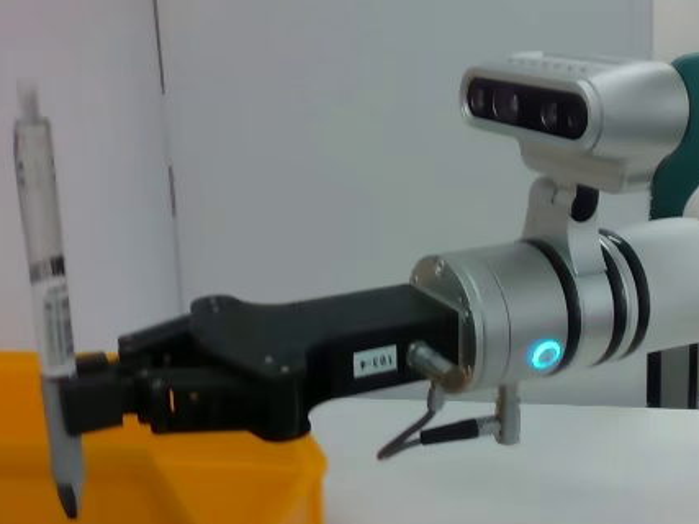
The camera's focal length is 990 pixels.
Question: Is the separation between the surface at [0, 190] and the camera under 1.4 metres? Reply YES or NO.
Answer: YES

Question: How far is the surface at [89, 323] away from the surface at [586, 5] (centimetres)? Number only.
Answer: 44.5

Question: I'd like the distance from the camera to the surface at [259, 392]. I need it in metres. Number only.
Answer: 0.355

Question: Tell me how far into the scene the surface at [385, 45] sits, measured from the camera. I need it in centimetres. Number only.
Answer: 80.7

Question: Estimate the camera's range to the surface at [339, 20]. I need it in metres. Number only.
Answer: 0.809

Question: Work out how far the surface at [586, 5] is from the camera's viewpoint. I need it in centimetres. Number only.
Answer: 76.9

